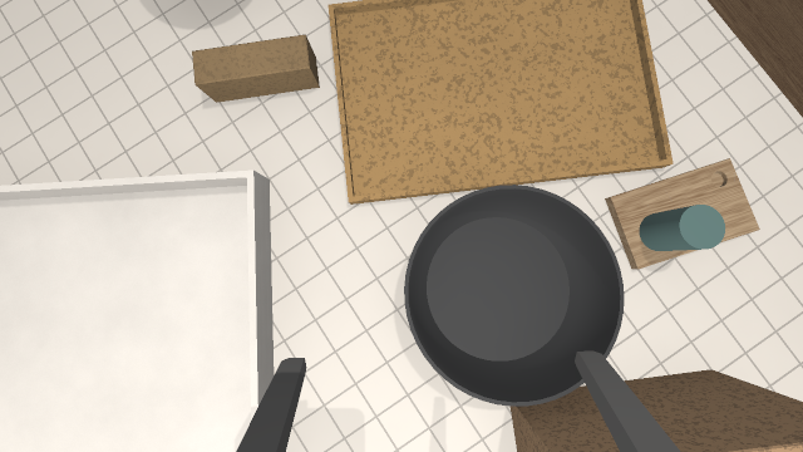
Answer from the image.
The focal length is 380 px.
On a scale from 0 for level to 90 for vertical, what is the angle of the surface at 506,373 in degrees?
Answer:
59°.
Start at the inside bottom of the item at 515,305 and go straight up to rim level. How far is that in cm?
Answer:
4.1 centimeters.
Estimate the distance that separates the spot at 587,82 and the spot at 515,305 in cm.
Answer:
17.7 centimeters.
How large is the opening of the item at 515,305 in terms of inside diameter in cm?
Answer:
12.9 centimeters.
